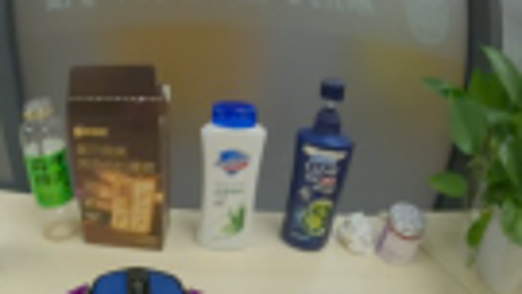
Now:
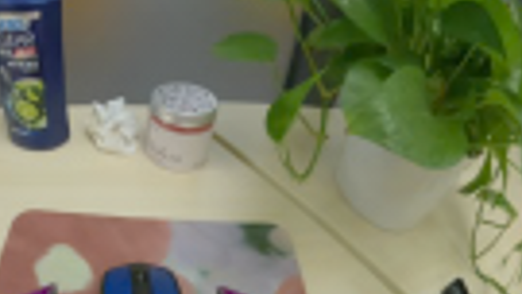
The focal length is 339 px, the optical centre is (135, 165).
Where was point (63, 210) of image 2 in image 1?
out of view
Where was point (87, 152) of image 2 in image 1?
[340, 252]
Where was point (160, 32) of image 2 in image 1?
[368, 154]
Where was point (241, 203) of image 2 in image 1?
[434, 285]
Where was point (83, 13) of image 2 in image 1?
hidden
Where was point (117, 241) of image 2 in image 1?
out of view
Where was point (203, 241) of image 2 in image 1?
out of view
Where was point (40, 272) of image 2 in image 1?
out of view
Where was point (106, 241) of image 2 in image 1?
out of view
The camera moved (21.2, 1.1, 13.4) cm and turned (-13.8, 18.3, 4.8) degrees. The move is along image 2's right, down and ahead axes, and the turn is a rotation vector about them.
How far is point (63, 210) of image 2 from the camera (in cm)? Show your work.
Same point in image 1: out of view, so can't triangulate
Estimated depth ≈ 30.7 cm
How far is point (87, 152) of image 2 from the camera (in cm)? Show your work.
Same point in image 1: (340, 252)
Lens distortion: too large to triangulate
Estimated depth ≈ 37.5 cm
